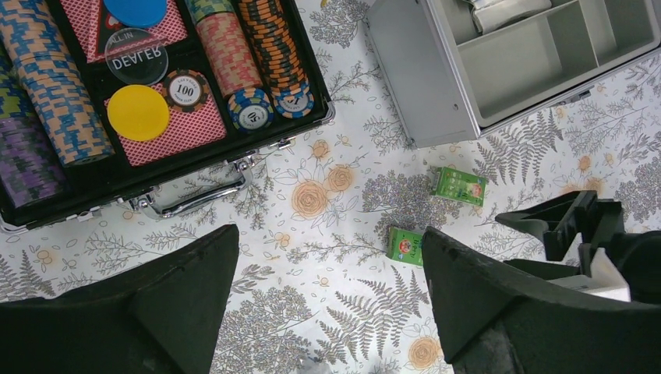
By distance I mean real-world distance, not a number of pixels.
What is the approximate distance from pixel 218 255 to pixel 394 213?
11.49 inches

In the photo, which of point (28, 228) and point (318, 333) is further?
point (318, 333)

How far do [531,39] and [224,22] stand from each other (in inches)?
11.78

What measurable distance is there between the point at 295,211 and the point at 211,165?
0.101 m

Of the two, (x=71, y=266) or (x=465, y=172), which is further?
(x=465, y=172)

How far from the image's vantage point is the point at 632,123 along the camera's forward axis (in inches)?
18.93

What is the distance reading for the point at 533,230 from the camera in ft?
0.915

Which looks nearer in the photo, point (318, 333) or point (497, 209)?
point (318, 333)

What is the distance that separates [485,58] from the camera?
32.0 cm

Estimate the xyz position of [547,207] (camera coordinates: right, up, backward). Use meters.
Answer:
(0.198, -0.016, -0.305)

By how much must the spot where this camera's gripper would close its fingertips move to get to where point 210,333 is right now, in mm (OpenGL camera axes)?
(-41, -32, 32)

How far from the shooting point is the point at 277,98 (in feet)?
1.059

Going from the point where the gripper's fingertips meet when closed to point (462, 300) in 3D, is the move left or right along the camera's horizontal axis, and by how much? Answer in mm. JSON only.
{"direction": "right", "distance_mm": 42}

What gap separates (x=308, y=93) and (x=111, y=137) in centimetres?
18.4

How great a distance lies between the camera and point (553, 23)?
33.8 centimetres

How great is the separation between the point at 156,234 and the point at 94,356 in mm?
297

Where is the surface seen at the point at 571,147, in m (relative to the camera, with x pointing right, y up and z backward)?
(0.329, 0.059, -0.455)

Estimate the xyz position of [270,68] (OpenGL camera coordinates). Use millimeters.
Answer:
(-58, 115, -315)

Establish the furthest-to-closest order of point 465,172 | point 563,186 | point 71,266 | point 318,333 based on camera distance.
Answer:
1. point 563,186
2. point 465,172
3. point 318,333
4. point 71,266

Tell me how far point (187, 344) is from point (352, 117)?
31.1 centimetres

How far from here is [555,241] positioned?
0.745 feet

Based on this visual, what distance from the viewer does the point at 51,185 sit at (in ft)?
0.886

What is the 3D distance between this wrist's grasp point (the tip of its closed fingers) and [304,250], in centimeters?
22.5

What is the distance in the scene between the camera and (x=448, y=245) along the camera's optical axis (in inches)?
4.56

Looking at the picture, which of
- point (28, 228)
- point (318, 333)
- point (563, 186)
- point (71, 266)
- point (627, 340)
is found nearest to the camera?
point (627, 340)

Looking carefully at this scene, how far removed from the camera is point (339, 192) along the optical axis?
0.375m

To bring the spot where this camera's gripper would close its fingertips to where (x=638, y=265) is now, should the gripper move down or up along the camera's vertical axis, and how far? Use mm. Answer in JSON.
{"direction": "down", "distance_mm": 30}
